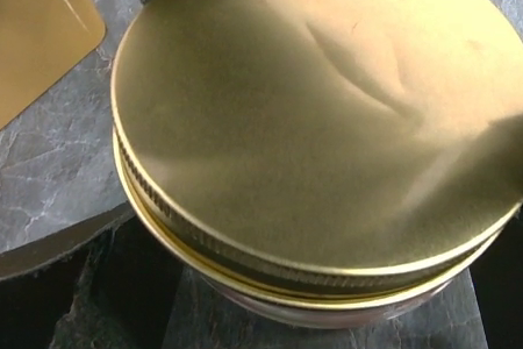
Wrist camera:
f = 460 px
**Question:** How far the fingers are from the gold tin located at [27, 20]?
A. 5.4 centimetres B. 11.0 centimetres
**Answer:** B.

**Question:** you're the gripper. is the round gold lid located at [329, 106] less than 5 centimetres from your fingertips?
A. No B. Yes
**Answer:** A.

